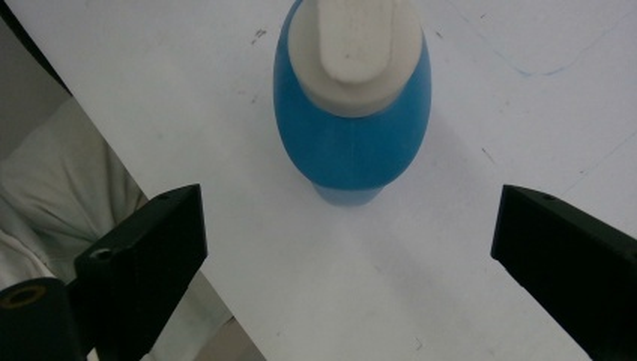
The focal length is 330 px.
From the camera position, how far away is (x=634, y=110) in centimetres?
25.2

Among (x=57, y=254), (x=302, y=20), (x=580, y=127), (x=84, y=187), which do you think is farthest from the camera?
(x=84, y=187)

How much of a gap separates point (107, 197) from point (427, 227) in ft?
1.361

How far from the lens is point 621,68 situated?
0.839 ft

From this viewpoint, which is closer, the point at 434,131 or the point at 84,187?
the point at 434,131

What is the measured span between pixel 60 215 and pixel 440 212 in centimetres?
45.5

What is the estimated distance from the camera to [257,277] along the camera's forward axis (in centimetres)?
26.2

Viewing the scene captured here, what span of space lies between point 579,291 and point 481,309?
201mm

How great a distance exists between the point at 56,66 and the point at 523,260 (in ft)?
1.237

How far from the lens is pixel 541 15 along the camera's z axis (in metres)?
0.263

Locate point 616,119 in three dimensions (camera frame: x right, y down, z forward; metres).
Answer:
(0.234, -0.048, 0.253)

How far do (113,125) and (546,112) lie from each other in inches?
14.20

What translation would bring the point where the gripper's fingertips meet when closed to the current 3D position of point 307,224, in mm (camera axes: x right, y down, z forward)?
(-17, 27, 150)

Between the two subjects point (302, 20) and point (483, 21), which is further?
point (483, 21)

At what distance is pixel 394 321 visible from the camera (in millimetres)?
251

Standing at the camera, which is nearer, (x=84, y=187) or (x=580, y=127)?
(x=580, y=127)

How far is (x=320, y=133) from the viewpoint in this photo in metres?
0.098

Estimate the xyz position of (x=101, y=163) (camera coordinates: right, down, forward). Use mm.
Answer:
(-286, -24, 430)

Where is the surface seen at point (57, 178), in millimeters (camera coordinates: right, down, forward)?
(-331, -4, 413)

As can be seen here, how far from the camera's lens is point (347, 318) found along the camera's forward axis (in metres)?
0.254

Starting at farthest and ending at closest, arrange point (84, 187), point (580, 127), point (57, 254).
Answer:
1. point (84, 187)
2. point (57, 254)
3. point (580, 127)

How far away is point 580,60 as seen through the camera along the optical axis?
25.8cm

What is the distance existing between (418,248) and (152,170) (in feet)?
0.751

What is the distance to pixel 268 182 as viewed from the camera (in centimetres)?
26.8

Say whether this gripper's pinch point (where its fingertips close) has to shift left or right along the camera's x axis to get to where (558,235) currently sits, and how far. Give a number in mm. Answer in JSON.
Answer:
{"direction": "right", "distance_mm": 48}

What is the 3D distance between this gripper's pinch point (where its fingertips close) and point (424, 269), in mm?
170

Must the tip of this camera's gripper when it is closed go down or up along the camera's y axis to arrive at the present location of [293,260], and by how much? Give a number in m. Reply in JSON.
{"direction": "down", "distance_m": 0.055}
